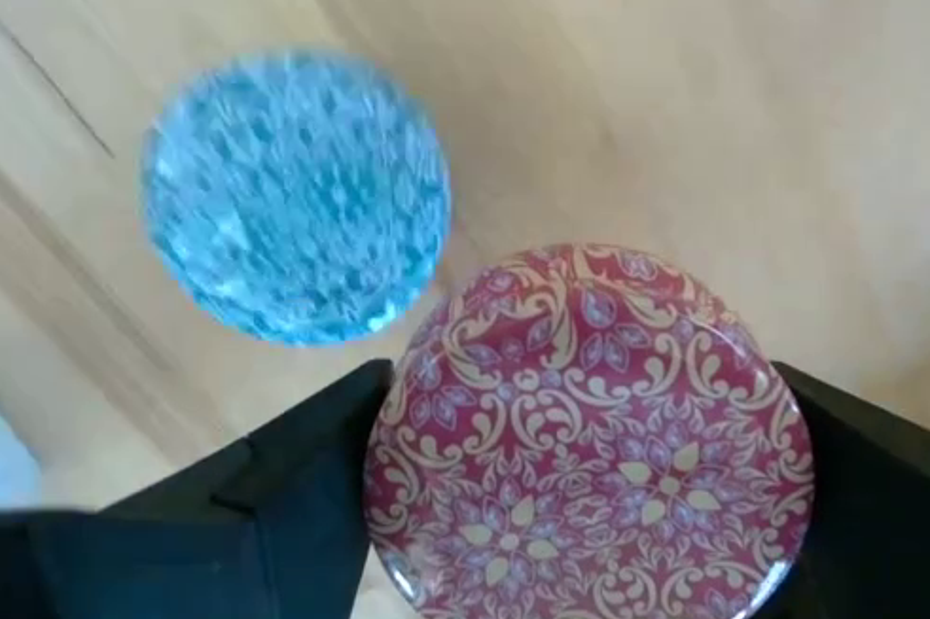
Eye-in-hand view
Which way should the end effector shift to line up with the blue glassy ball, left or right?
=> left
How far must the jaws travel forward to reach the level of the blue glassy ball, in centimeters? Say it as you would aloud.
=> two centimetres
